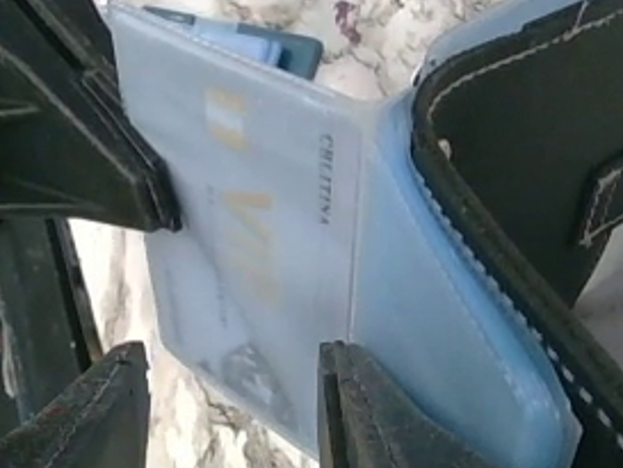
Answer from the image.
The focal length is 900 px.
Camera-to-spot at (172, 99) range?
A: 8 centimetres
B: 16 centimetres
B
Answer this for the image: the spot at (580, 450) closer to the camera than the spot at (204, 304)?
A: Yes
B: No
A
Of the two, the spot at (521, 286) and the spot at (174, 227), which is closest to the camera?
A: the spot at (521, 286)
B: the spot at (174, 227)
A
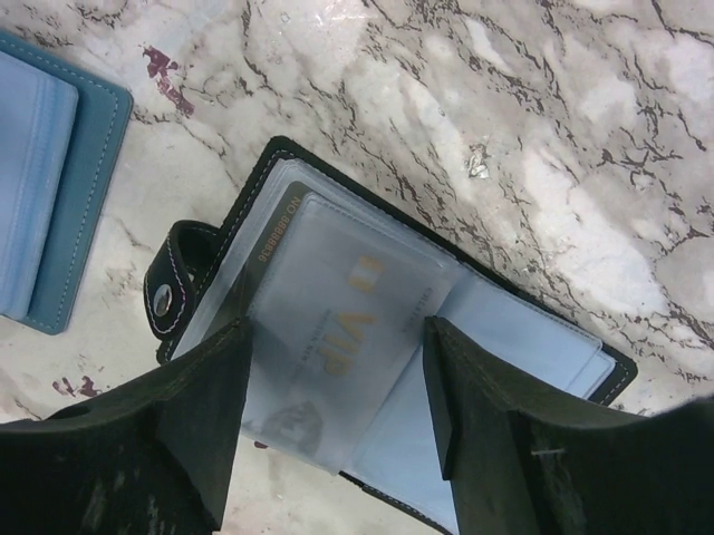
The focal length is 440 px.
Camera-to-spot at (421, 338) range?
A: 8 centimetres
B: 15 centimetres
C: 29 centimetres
B
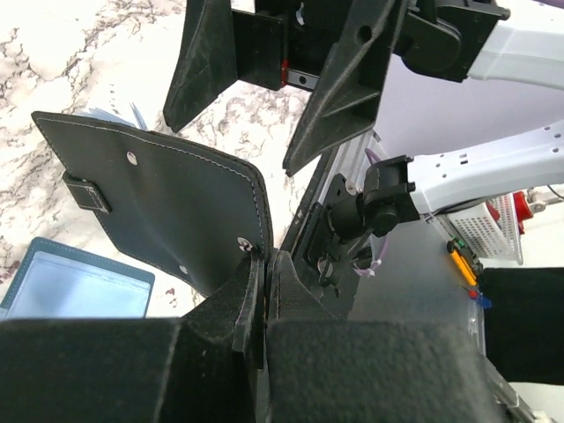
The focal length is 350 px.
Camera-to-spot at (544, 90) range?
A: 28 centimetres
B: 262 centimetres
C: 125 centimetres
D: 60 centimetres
D
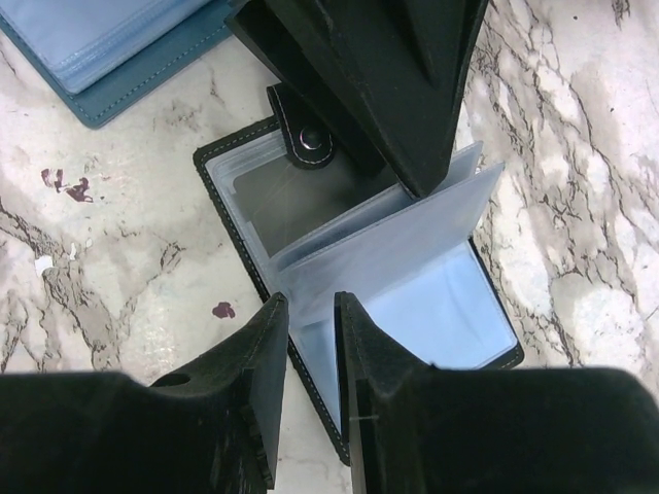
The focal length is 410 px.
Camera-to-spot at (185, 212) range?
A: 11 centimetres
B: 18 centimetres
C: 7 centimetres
B
